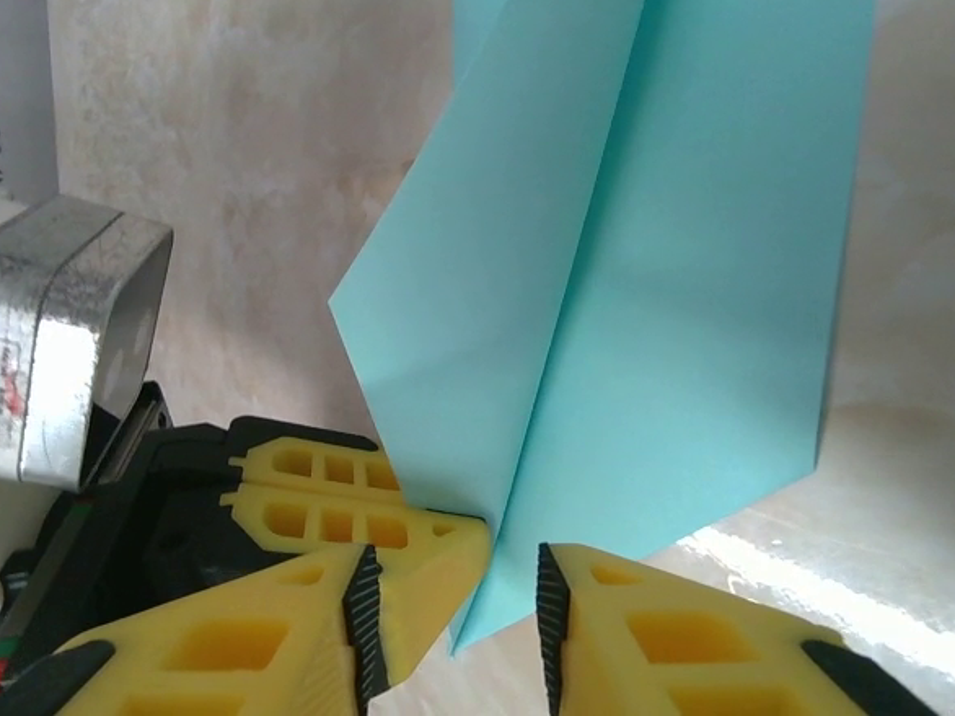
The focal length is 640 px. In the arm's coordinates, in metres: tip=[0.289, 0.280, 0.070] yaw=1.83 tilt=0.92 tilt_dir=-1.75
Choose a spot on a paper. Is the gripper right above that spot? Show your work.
Paper: pixel (611, 402)
Where the gripper would land: (681, 481)
Gap right in the image ≈ -0.017 m
Gap up in the image ≈ 0.014 m
Image right, in the arm's axes = (cos(yaw), sin(yaw)) = (cos(1.83), sin(1.83)) = (-0.256, 0.967)
Image up, in the arm's axes = (-sin(yaw), cos(yaw)) = (-0.967, -0.256)
Move = gap right * image right + gap up * image up = -0.017 * (-0.256, 0.967) + 0.014 * (-0.967, -0.256) = (-0.009, -0.020) m
Goal = tip + move = (0.289, 0.280) + (-0.009, -0.020) = (0.280, 0.260) m
Length of the move = sqrt((-0.009)^2 + (-0.020)^2) = 0.022 m
Lined up (within 0.02 m)? 0.022 >= 0.02, so no
